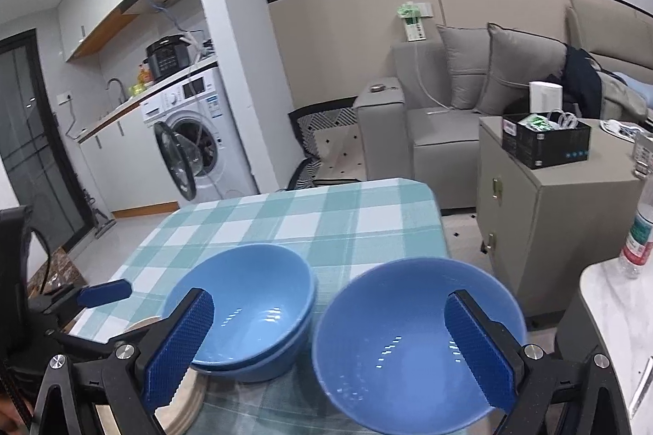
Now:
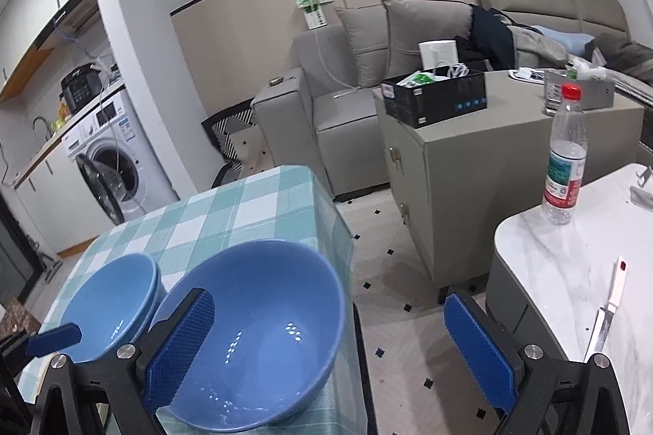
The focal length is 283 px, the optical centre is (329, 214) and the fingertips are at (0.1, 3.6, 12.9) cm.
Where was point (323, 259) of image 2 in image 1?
[503, 283]
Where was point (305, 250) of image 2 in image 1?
[483, 275]
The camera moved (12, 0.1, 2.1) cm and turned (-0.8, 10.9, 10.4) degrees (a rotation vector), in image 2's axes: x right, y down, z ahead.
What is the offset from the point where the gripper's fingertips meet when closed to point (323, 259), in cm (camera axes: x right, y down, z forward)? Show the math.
Match in image 1: (503, 283)
Lens distortion: too large to triangulate
Depth by eye ≈ 20.9 cm
Right of the camera = (x - centre x) * depth / focal length = (323 - 329) * 20.9 / 283 = -0.4 cm
Down from the camera = (y - centre y) * depth / focal length = (259 - 214) * 20.9 / 283 = 3.3 cm
From the fingertips = (right, down, depth) - fingertips = (-0.4, 3.3, 20.9) - (0.1, 3.6, 12.9) = (-0.5, -0.3, 8.0) cm
Would the fingertips close on that exact spot? no
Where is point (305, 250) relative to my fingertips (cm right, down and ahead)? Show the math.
Match in image 1: (483, 275)
Lens distortion: too large to triangulate
Depth by eye ≈ 22.4 cm
Right of the camera = (x - centre x) * depth / focal length = (305 - 329) * 22.4 / 283 = -1.9 cm
Down from the camera = (y - centre y) * depth / focal length = (250 - 214) * 22.4 / 283 = 2.8 cm
From the fingertips = (right, down, depth) - fingertips = (-1.9, 2.8, 22.4) - (0.1, 3.6, 12.9) = (-2.0, -0.8, 9.5) cm
Would the fingertips close on that exact spot? no
